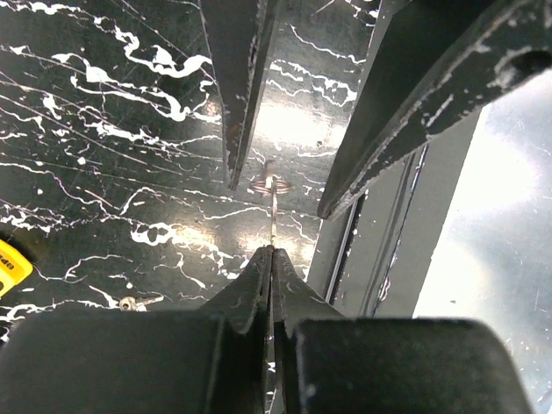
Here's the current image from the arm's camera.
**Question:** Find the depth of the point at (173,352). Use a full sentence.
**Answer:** The camera is separated from the point at (173,352) by 32 millimeters.

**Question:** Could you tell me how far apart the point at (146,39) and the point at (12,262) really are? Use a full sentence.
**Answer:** A string stretched from the point at (146,39) to the point at (12,262) would measure 239 millimeters.

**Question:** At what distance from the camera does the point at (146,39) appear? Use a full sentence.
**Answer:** The scene depth at the point at (146,39) is 313 millimeters.

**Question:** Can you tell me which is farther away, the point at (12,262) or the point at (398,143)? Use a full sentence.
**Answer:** Of the point at (12,262) and the point at (398,143), the one farther from the camera is the point at (12,262).

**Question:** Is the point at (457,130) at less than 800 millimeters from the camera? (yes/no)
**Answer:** yes

